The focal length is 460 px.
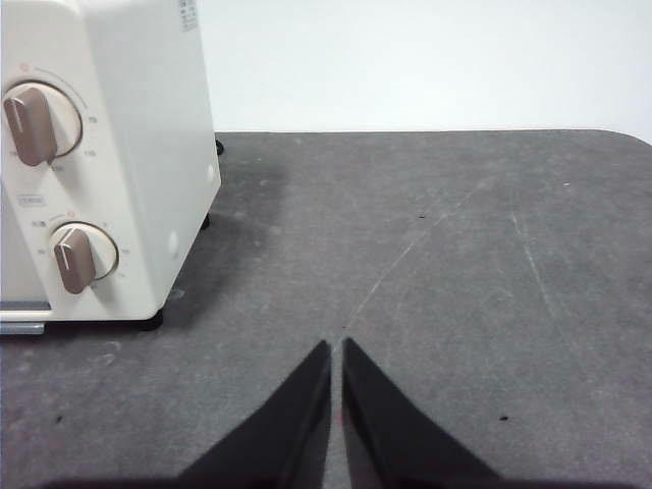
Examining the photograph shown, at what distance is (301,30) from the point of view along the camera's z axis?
0.629m

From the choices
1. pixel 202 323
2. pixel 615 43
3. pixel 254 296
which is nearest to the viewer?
pixel 202 323

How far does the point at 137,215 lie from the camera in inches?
9.97

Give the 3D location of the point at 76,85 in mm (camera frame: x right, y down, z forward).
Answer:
(-119, -73, 213)

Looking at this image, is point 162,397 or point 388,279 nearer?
point 162,397

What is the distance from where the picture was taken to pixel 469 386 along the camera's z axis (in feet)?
0.913

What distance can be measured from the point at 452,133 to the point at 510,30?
0.508ft

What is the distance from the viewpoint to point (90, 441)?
0.244 metres

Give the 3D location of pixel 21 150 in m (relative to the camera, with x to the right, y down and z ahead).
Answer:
(-0.142, -0.042, 0.210)

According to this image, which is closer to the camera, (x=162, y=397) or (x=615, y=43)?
(x=162, y=397)

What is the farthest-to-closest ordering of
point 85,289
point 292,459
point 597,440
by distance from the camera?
point 85,289 → point 597,440 → point 292,459

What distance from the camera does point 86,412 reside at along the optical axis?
261 mm

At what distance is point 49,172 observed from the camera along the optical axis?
9.22 inches

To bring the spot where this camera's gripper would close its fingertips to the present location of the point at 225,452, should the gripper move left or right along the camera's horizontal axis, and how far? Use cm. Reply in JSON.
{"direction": "left", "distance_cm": 1.8}

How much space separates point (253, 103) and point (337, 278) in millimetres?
407

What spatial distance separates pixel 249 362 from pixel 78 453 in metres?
0.101

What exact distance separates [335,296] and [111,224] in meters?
0.167

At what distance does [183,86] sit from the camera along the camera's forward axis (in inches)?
13.18

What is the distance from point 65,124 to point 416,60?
53.2 cm

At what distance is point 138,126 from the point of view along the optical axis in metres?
0.252

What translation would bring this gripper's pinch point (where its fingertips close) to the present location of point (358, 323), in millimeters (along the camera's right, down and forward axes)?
(16, 28, 204)

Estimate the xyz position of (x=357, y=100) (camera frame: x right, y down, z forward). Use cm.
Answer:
(3.4, -21.1, 67.8)

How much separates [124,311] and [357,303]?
15.9 centimetres

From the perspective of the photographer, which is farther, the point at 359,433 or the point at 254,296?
the point at 254,296

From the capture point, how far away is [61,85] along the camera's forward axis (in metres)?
0.213

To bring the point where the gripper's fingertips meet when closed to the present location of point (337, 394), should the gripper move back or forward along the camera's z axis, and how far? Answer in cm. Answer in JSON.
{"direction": "forward", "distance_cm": 14.8}

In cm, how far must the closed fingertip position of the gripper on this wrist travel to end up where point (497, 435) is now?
17.0
